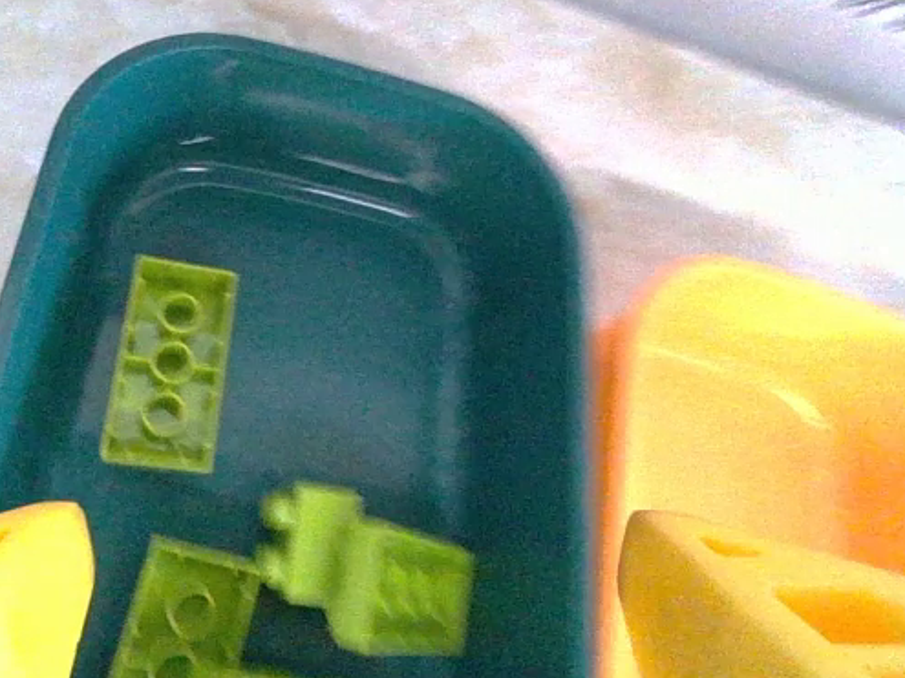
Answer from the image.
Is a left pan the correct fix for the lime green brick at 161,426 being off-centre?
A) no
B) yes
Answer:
B)
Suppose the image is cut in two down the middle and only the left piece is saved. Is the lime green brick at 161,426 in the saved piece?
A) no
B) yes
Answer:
B)
